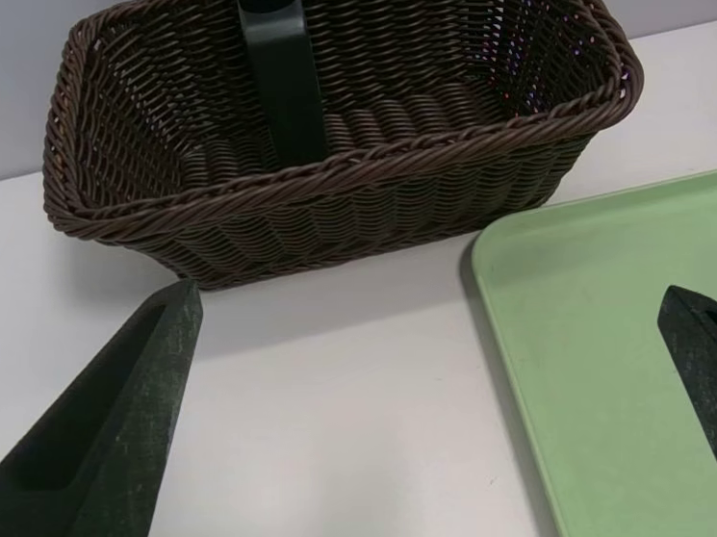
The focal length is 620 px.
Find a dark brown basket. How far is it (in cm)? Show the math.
Position in the image: (345, 193)
Opposite edges: (42, 168), (628, 42)
Size in the image = sqrt((628 - 42)^2 + (168 - 42)^2) = 599 px
Actual size ≈ 30.1 cm
Depth = focal length * actual size / size in the image = 620 * 30.1 / 599 = 31.2 cm
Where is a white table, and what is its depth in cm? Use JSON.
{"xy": [307, 469], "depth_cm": 30.7}
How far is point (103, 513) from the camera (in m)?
0.07
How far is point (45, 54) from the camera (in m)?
0.41
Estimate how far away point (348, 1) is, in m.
0.40
